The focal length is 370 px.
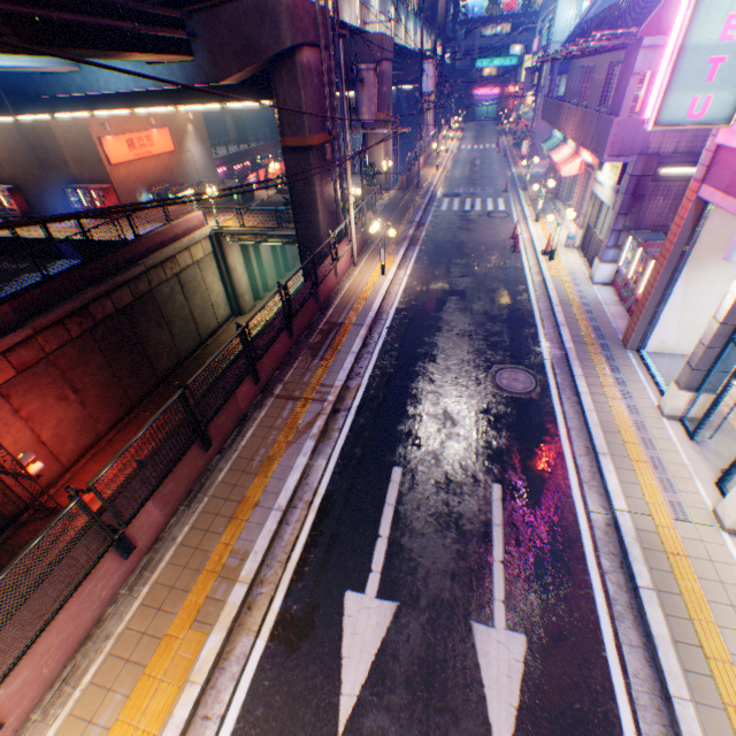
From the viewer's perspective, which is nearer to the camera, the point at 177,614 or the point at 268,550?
the point at 177,614

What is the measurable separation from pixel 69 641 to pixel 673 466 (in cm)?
1119

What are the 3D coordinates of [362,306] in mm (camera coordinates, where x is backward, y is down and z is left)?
(-13992, -2339, 197)

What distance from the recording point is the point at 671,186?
39.8 ft

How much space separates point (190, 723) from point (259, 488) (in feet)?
11.8

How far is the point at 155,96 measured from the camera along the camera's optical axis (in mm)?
16438

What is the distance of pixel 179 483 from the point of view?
742 cm

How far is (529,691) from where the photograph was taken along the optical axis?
513 centimetres

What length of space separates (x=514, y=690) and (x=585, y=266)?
1561 centimetres

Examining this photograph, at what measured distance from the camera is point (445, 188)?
29.9m

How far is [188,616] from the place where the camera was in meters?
5.90

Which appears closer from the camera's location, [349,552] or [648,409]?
[349,552]

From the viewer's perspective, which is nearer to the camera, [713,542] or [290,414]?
[713,542]

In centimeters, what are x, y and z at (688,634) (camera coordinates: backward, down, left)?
(-538, 389, -468)

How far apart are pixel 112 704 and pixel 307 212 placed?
55.6 feet

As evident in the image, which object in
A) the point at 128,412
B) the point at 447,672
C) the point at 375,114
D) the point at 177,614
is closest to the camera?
the point at 447,672

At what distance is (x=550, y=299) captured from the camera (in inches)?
539

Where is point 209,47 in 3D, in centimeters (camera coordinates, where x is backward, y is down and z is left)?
(-1362, -1186, 585)

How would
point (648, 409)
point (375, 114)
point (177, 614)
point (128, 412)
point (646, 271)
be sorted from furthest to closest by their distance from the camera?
1. point (128, 412)
2. point (375, 114)
3. point (646, 271)
4. point (648, 409)
5. point (177, 614)

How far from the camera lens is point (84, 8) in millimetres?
10008

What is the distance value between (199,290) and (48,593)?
65.8ft

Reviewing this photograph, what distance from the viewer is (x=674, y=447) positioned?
26.3 feet

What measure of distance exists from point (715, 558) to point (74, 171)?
36.5m
